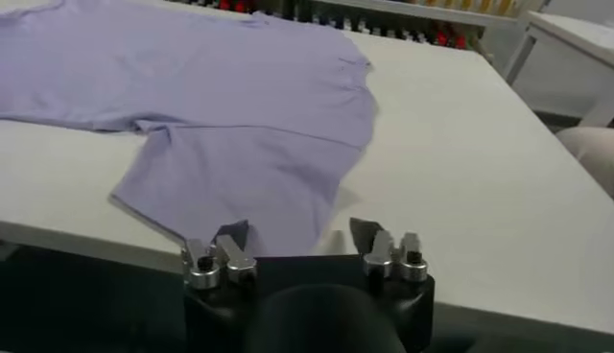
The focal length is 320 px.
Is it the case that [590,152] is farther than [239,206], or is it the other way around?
[590,152]

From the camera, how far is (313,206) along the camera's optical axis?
0.26 metres

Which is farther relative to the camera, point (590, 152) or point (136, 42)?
point (590, 152)

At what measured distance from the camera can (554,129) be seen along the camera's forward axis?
7.473 ft

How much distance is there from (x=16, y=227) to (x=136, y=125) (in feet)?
0.45

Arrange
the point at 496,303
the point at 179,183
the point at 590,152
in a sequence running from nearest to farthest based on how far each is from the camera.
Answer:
the point at 496,303
the point at 179,183
the point at 590,152

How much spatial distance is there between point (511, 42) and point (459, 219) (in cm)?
152.9

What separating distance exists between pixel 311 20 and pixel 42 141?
1418 millimetres

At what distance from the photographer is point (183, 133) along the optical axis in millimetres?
309

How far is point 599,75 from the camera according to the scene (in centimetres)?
84.7

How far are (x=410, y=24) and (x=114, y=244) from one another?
1668mm

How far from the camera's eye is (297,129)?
0.34 metres

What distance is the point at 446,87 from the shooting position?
49.5cm

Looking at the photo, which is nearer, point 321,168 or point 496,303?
point 496,303

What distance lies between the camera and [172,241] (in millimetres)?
222

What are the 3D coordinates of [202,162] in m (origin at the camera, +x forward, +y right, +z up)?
(0.280, -0.095, 0.016)

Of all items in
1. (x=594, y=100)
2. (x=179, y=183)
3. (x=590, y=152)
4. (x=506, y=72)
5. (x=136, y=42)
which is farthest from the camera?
(x=594, y=100)

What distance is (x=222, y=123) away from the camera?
1.094ft

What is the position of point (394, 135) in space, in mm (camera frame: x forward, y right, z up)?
(368, 97, 51)

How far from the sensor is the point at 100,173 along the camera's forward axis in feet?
0.87

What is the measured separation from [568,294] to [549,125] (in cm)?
261.9

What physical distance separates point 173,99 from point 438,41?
136.2 cm

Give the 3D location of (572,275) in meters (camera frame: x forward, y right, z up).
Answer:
(0.241, 0.200, -0.073)
